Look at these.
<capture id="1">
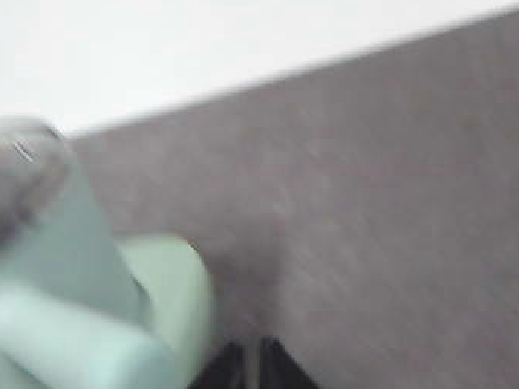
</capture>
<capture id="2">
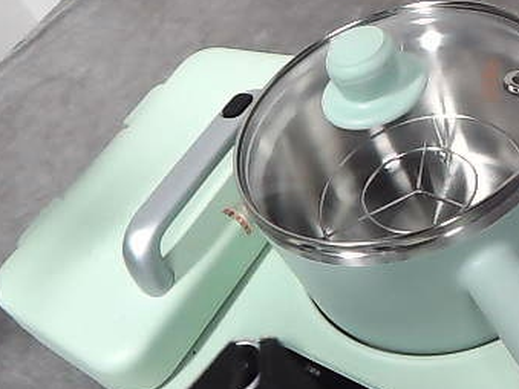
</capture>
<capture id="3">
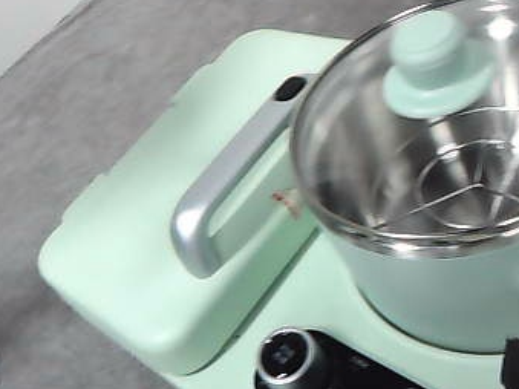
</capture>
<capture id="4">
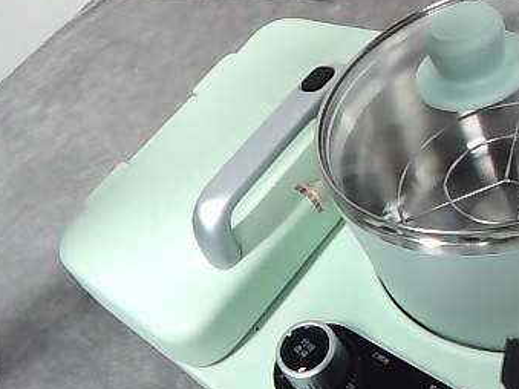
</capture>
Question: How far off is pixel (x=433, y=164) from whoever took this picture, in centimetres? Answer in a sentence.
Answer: The distance from the camera to pixel (x=433, y=164) comes out to 34.6 cm.

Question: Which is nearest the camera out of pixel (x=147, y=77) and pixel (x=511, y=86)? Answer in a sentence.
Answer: Between pixel (x=511, y=86) and pixel (x=147, y=77), the nearer to the camera turns out to be pixel (x=511, y=86).

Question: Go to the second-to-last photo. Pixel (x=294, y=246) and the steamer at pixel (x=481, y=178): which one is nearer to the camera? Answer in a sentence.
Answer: Looking at pixel (x=294, y=246) and the steamer at pixel (x=481, y=178), what sits nearer the lens is the steamer at pixel (x=481, y=178).

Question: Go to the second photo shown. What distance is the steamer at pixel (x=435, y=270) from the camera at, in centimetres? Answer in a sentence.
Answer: The distance from the camera to the steamer at pixel (x=435, y=270) comes out to 28.5 cm.

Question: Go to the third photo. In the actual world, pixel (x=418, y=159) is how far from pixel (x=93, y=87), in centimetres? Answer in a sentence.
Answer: Going straight from pixel (x=418, y=159) to pixel (x=93, y=87) covers 51.6 cm.

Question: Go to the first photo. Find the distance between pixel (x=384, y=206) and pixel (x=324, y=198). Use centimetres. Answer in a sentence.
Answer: Pixel (x=384, y=206) and pixel (x=324, y=198) are 5.2 cm apart.

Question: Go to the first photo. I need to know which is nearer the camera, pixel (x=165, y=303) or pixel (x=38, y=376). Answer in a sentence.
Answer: Between pixel (x=165, y=303) and pixel (x=38, y=376), the one that comes first in depth is pixel (x=38, y=376).

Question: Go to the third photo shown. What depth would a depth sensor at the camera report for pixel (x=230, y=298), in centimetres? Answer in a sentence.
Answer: Measured from the camera, pixel (x=230, y=298) is 38.7 cm away.

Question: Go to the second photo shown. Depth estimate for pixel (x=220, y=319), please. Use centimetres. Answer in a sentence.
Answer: The z-distance from the camera to pixel (x=220, y=319) is 40.7 cm.

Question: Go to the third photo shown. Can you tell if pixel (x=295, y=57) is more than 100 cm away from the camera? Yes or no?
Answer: no

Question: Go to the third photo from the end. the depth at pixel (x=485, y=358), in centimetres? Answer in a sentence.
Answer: Measured from the camera, pixel (x=485, y=358) is 32.4 cm away.

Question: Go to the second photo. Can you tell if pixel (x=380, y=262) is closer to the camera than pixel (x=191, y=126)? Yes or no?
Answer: yes

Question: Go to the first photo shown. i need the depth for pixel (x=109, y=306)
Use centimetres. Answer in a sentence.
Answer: In camera coordinates, pixel (x=109, y=306) has a depth of 30.3 cm.

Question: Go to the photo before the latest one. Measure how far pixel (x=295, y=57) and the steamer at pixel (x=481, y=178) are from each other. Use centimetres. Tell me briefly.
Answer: Straight-line distance, pixel (x=295, y=57) to the steamer at pixel (x=481, y=178): 18.2 cm.

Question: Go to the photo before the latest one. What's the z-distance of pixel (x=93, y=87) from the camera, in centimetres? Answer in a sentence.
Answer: Along the camera's viewing axis, pixel (x=93, y=87) is 78.1 cm out.

